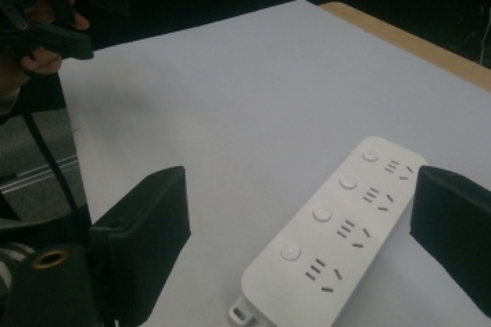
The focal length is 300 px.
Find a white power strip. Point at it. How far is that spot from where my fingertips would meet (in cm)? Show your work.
Where the fingertips would meet: at (290, 180), depth ≈ 11.2 cm
White power strip: at (302, 275), depth ≈ 20.9 cm
Forward = object depth - fingertip depth = 20.9 - 11.2 = 9.7 cm
Right of the fingertips ≈ 1.6 cm
Down from the fingertips ≈ 7.3 cm
Total distance = √(forward² + right² + down²) = √(9.7² + 1.6² + 7.3²) = 12.2 cm
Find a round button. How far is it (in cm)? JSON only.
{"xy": [289, 250], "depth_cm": 22.1}
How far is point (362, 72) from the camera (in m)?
0.452
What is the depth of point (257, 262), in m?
0.216
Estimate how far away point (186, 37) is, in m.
0.543
